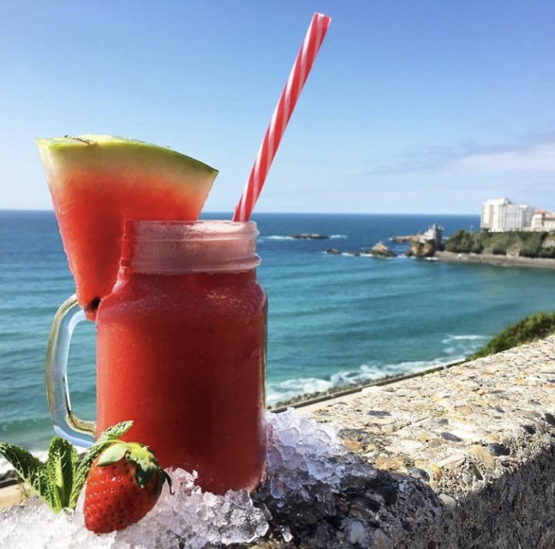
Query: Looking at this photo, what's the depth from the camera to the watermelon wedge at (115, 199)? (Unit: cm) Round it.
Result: Relative to the camera, the watermelon wedge at (115, 199) sits at a depth of 44 cm.
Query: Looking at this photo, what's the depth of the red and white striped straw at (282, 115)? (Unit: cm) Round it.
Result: Relative to the camera, the red and white striped straw at (282, 115) sits at a depth of 44 cm.
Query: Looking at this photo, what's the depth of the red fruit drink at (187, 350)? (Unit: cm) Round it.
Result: Relative to the camera, the red fruit drink at (187, 350) sits at a depth of 41 cm.
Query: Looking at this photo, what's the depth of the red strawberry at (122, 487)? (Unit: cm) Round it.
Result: Relative to the camera, the red strawberry at (122, 487) sits at a depth of 38 cm.
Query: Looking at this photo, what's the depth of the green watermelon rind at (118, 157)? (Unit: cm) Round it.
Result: Relative to the camera, the green watermelon rind at (118, 157) sits at a depth of 43 cm.
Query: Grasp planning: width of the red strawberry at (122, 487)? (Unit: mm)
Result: From the image, the width of the red strawberry at (122, 487) is estimated at 32 mm.
